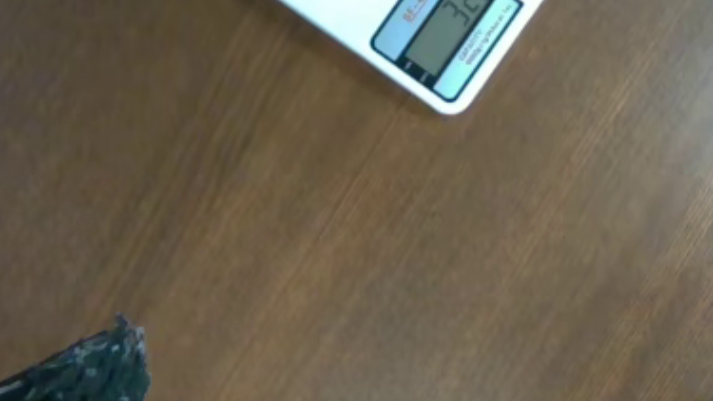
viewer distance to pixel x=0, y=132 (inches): 15.2
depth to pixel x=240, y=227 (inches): 14.3
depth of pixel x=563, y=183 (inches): 13.1
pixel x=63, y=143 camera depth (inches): 15.0
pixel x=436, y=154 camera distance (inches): 13.5
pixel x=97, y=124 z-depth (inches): 14.8
